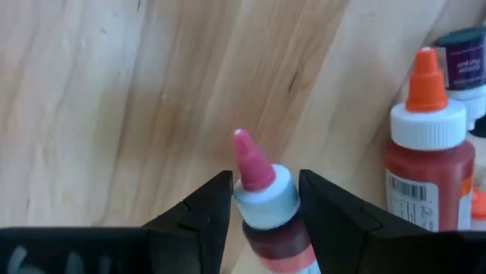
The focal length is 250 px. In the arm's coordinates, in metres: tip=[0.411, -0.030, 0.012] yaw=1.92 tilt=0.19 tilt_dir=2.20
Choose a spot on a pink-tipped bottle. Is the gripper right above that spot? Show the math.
Pink-tipped bottle: pixel (261, 199)
Where the gripper would land: (267, 182)
Error right in the picture ≈ -0.005 m
Error up in the picture ≈ -0.002 m
Picture right, in the arm's axes = (cos(yaw), sin(yaw)) = (cos(1.92), sin(1.92)) = (-0.342, 0.940)
Picture up, in the arm's axes = (-sin(yaw), cos(yaw)) = (-0.940, -0.342)
Move = error right * picture right + error up * picture up = -0.005 * (-0.342, 0.940) + (-0.002) * (-0.940, -0.342) = (0.004, -0.004) m
Goal = tip + move = (0.411, -0.030) + (0.004, -0.004) = (0.415, -0.034) m
Length of the move = sqrt(0.004^2 + (-0.004)^2) = 0.006 m
Lined up (within 0.02 m)? 0.006 < 0.02, so yes
